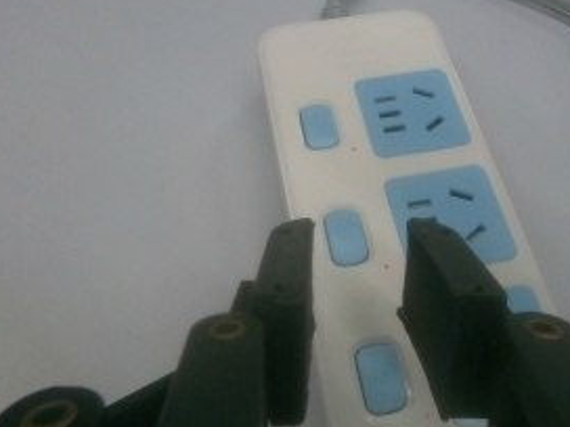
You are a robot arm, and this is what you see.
Q: Out of the surface at <426, 340> and the white plastic power strip at <380, 216>, which is closer in?
A: the surface at <426, 340>
Q: What's the depth to the surface at <334, 315>? A rough figure will do.
A: about 13 cm
Q: depth from camera for the surface at <260, 53>
A rough figure will do.
A: about 18 cm
Q: am i right that the surface at <166, 49> is further from camera than the surface at <409, 99>
Reply YES or NO.
A: YES
